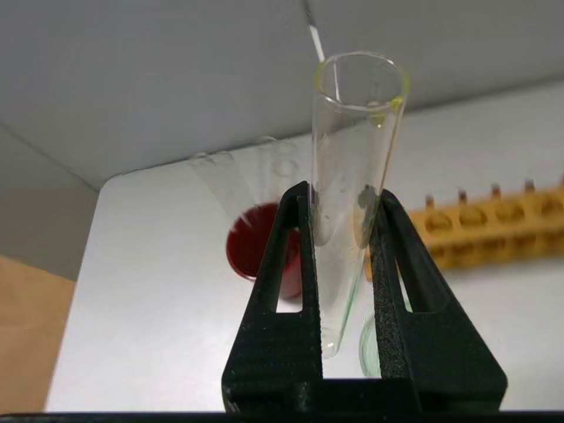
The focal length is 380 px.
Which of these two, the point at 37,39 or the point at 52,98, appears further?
the point at 52,98

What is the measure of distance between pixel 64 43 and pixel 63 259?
64.3 centimetres

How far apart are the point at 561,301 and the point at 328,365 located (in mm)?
233

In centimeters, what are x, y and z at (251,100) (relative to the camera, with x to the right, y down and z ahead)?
(-3.8, -14.2, 48.7)

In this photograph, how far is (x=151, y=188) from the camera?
0.583m

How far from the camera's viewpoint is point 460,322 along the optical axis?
7.6 centimetres

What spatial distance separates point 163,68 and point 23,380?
5.099ft

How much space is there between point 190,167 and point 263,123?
0.137 meters

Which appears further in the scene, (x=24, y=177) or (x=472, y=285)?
(x=24, y=177)

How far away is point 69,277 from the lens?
1.016 metres

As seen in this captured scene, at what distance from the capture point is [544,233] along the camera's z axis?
350 mm

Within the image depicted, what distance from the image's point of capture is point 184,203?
548 millimetres

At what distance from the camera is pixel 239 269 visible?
0.368 meters

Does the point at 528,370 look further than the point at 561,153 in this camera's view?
No

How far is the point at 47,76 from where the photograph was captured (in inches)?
17.56

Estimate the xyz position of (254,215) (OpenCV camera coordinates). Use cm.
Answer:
(-2.8, 0.4, 39.2)

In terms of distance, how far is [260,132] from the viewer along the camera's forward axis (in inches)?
21.31

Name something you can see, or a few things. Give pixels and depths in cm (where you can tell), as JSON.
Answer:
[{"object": "red cup", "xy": [249, 246], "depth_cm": 40.1}, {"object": "slim clear test tube", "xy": [353, 147]}]
